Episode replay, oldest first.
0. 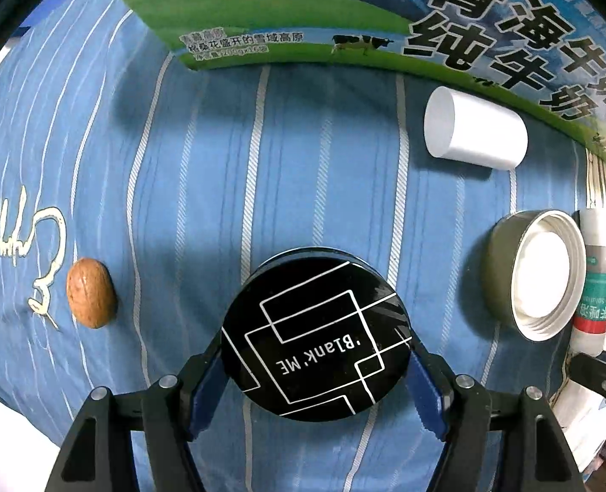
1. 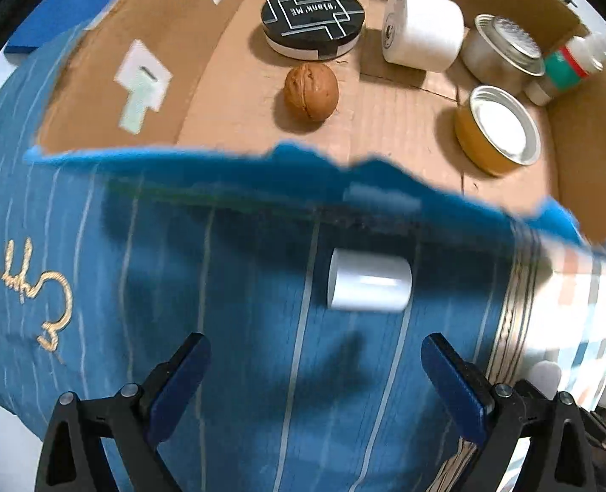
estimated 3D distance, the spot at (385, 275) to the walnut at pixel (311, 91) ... 0.104 metres
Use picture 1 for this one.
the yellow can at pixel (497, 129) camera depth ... 0.119 metres
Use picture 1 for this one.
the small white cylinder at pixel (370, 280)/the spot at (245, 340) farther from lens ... the spot at (245, 340)
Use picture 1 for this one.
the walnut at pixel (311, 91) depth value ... 0.122 metres
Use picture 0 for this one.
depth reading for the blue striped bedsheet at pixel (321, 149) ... 0.126 metres
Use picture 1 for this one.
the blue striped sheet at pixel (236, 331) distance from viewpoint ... 0.148 metres
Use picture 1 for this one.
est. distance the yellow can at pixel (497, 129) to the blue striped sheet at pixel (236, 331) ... 0.208 metres
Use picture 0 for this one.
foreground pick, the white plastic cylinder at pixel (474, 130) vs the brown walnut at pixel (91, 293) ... the white plastic cylinder
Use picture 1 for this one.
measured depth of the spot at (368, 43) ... 0.148 metres
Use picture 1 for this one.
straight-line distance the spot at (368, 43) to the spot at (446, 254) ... 0.163 metres
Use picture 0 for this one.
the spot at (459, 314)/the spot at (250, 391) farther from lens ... the spot at (459, 314)
